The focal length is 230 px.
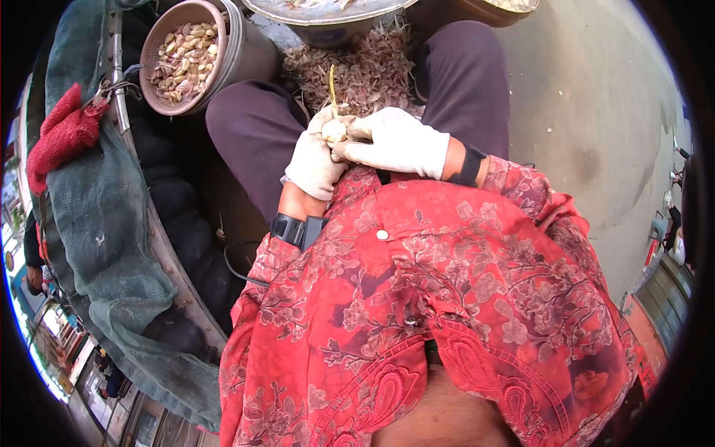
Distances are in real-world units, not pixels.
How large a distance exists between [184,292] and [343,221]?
40.3 cm

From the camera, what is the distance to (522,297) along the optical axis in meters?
0.142

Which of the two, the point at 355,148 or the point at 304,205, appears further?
the point at 304,205

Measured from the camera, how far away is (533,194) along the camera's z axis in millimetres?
205

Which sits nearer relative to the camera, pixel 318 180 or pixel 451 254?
pixel 451 254

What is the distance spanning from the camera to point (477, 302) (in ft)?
0.484

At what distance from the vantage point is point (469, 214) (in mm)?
206

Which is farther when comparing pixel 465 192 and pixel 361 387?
pixel 465 192

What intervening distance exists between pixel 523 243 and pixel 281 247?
0.282 metres

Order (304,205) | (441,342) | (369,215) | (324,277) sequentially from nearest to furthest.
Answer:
1. (441,342)
2. (324,277)
3. (369,215)
4. (304,205)

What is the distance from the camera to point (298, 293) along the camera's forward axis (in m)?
0.218

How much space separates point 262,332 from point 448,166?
10.07 inches

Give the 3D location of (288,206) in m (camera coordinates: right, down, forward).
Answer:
(-0.083, -0.009, 0.297)

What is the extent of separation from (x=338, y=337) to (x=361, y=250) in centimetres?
8.2

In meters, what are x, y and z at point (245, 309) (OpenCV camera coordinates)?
(-0.131, 0.120, 0.243)

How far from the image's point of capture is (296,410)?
12.9 centimetres

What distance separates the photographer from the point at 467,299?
0.154 m

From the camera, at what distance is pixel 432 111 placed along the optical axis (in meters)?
0.326

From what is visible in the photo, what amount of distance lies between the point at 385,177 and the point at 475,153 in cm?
12.9

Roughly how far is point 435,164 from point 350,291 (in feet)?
0.537

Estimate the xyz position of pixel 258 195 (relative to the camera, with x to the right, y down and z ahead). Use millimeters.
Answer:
(-148, -27, 342)

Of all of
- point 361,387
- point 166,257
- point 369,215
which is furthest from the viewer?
point 166,257

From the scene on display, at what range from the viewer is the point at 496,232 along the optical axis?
0.191m
